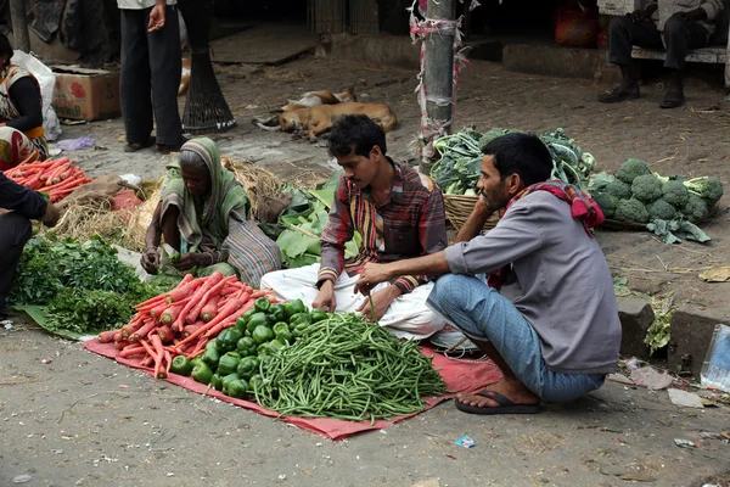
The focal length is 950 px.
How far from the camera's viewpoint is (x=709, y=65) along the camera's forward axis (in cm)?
952

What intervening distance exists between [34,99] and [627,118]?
5.16 metres

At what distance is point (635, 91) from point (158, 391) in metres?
6.59

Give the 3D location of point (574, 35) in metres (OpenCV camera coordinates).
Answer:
(2.30, -2.28, 10.48)

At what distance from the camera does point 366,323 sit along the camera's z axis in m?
4.29

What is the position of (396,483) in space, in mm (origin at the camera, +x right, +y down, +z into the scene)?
(112, 868, 3447)

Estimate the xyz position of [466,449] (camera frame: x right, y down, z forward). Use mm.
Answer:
(393, 799, 3695)

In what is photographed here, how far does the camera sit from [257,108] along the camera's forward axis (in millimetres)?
10359

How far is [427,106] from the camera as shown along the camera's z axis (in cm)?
635

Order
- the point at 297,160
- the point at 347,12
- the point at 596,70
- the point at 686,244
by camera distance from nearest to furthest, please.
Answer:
the point at 686,244
the point at 297,160
the point at 596,70
the point at 347,12

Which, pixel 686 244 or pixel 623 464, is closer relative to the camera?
pixel 623 464

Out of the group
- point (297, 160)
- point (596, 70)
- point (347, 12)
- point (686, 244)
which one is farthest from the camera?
point (347, 12)

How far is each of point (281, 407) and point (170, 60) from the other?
4.92m

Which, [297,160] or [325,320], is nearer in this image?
[325,320]

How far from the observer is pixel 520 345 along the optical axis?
12.6 ft

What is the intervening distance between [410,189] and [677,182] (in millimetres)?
2129

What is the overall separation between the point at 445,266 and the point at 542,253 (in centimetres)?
39

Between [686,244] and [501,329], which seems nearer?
[501,329]

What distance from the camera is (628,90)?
938cm

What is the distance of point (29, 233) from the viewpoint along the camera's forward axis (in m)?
5.29

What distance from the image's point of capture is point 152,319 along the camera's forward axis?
479cm

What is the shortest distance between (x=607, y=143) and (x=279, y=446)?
16.9 ft

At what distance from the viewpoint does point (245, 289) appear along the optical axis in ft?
16.4
